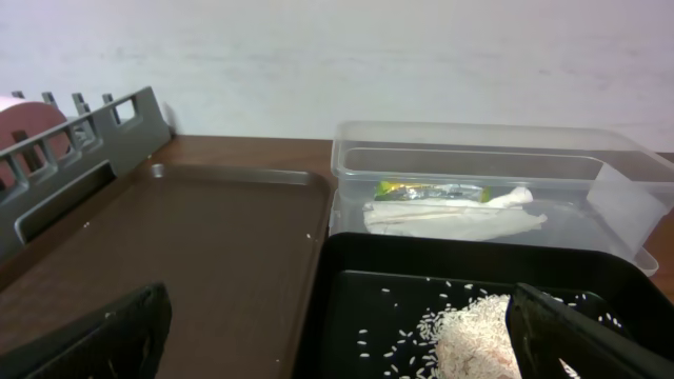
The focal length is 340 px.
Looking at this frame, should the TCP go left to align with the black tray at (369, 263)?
no
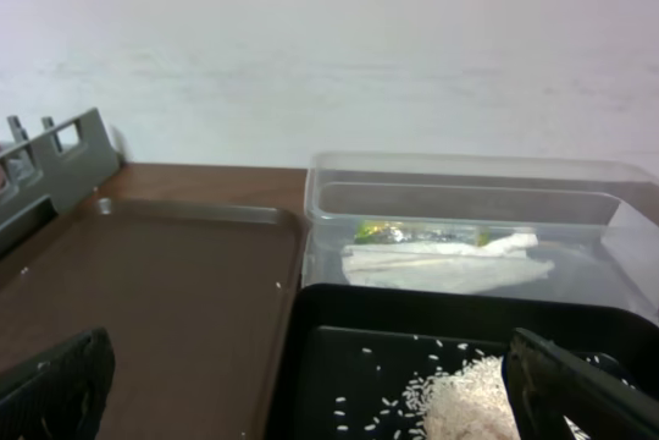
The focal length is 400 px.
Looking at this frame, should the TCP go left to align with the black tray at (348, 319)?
no
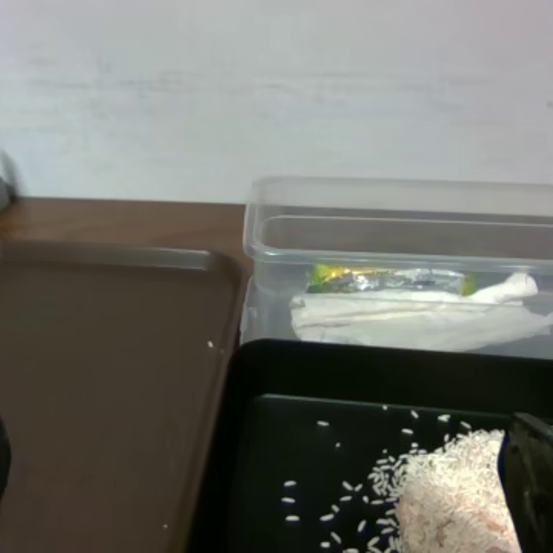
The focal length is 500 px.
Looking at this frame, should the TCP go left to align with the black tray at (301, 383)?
no
